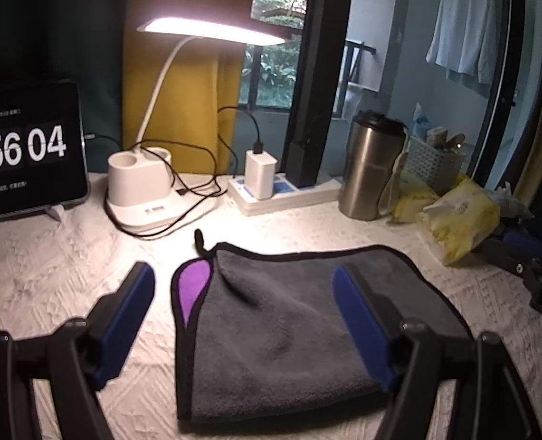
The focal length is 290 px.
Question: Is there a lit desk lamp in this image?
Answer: yes

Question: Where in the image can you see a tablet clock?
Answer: x=9, y=159

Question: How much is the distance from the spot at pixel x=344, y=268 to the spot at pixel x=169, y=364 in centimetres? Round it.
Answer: Around 18 cm.

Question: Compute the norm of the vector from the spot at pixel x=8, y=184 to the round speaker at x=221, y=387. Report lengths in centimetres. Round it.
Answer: I can't see the round speaker here.

